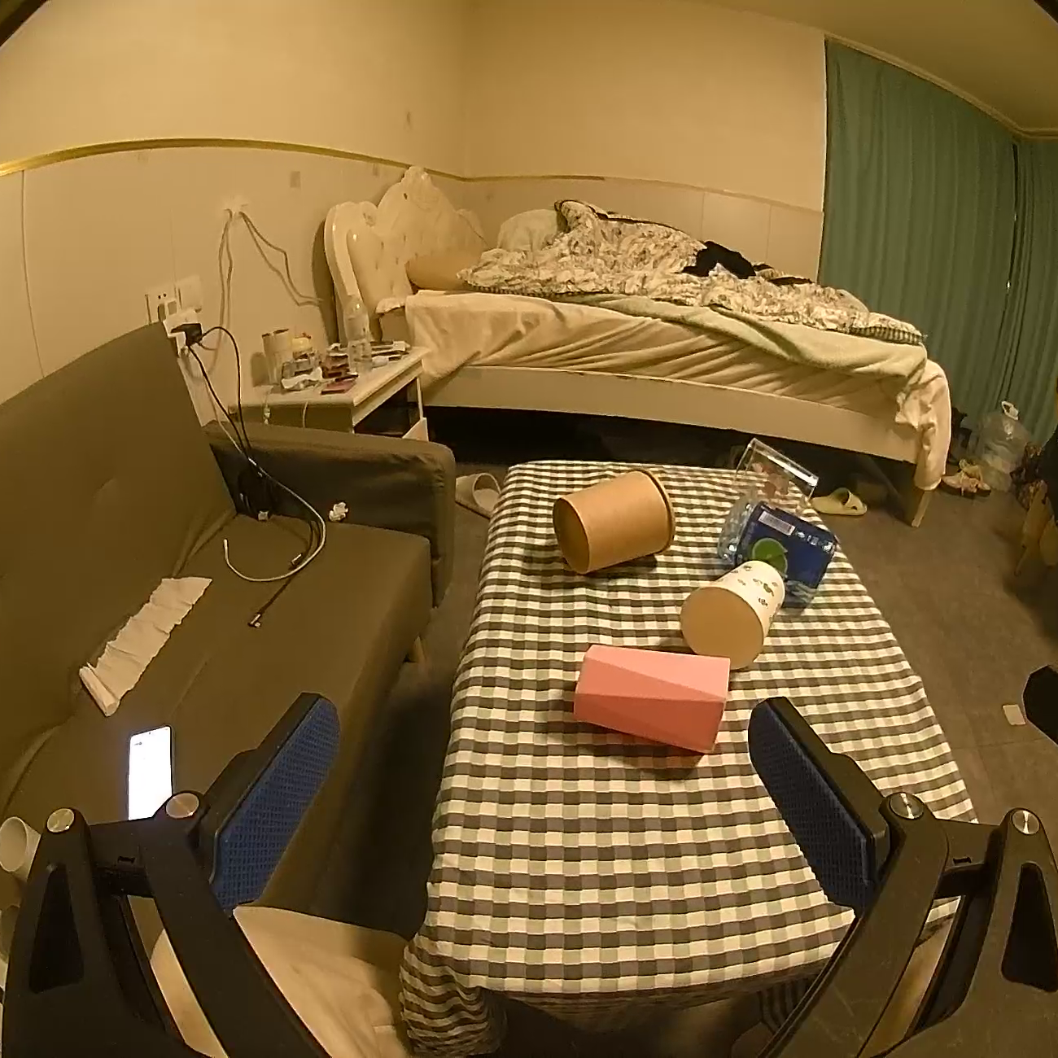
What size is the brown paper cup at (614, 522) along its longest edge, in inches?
4.5 in
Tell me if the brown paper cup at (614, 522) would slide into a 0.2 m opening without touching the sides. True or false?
true
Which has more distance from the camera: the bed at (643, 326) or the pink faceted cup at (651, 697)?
the bed
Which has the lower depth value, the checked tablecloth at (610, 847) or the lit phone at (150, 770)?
the checked tablecloth
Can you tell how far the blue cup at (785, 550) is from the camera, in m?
0.423 m
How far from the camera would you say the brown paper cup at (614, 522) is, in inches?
17.0 in
